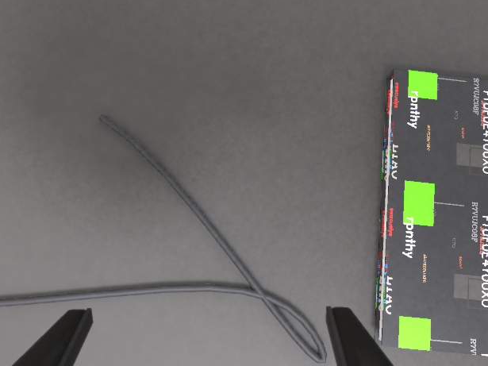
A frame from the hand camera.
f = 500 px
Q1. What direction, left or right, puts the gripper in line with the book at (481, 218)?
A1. right

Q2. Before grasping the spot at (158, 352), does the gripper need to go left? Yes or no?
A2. yes

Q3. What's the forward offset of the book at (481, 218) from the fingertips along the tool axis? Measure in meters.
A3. 0.101 m

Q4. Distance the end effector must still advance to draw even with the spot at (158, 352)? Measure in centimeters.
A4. 7.2 cm

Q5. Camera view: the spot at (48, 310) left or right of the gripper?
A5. left

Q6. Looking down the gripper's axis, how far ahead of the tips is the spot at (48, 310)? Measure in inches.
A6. 3.1 in

